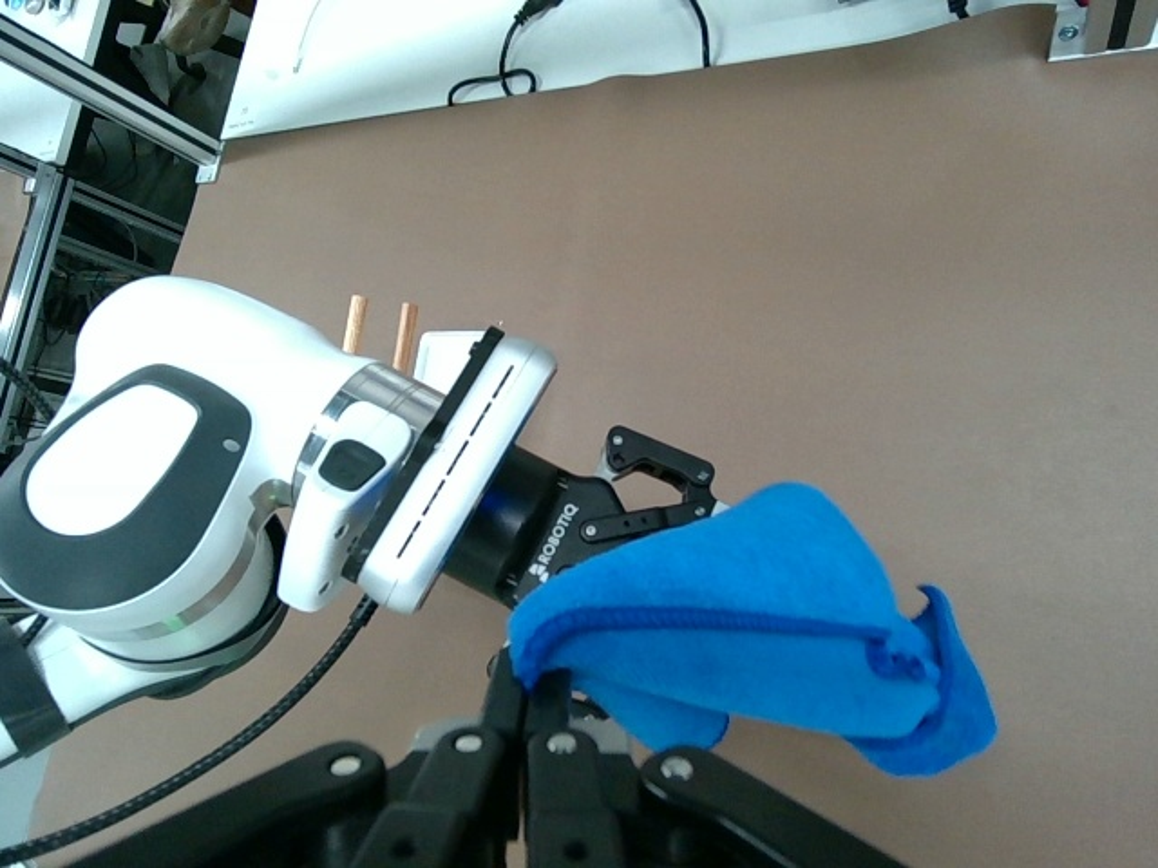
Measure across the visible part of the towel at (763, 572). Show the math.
Real size ≈ 5.5 cm
Opposite edges: (748, 717), (772, 487)
Size in the image = √((772 − 748)² + (717 − 487)²) = 231 px
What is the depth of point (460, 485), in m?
0.298
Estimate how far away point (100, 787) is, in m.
0.995
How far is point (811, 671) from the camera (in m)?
0.157
